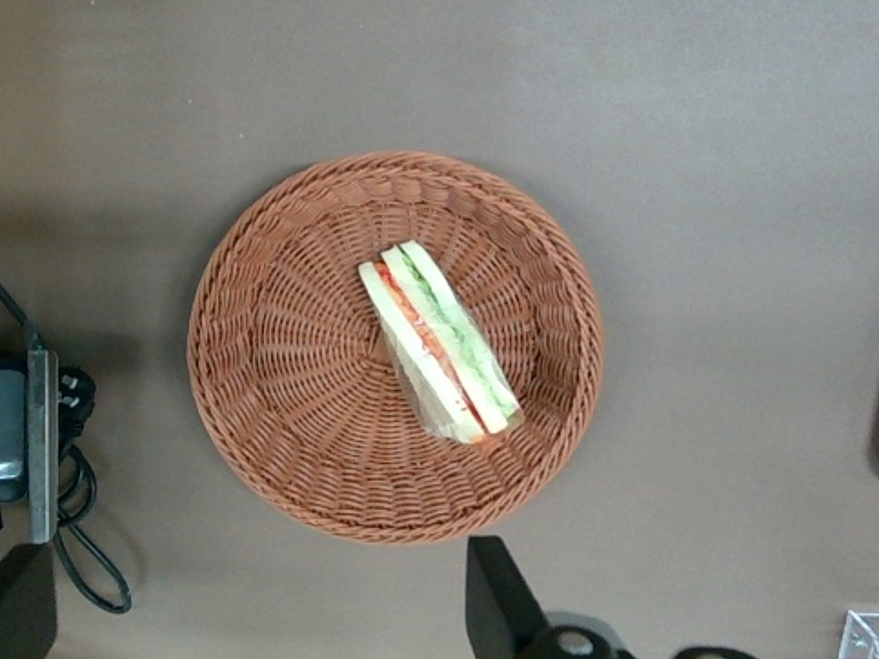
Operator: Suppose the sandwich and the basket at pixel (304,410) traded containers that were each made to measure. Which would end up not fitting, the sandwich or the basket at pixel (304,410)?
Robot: the basket
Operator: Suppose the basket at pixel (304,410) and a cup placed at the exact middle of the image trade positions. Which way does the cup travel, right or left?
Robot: left
